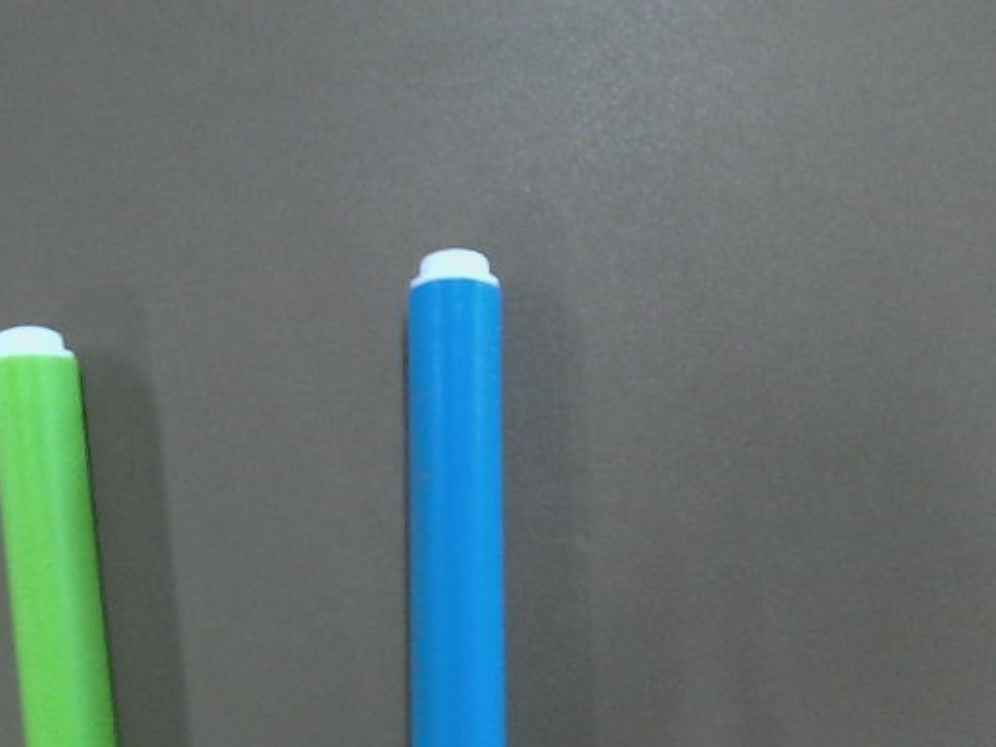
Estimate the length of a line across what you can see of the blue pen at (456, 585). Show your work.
Real span ~ 1.4 cm
Endpoints: (412, 586), (502, 585)
Span in pixels = sqrt((502 - 412)**2 + (586 - 585)**2) = 90 px
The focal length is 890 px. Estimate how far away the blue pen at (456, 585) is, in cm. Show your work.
Distance = focal length * real span / span in pixels = 890 * 1.4 / 90 = 13.8 cm
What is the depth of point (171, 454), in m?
0.163
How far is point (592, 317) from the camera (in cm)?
15.4
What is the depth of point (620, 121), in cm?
15.4
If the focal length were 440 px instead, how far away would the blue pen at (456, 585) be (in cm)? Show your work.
Distance = focal length * real span / span in pixels = 440 * 1.4 / 90 = 6.8 cm
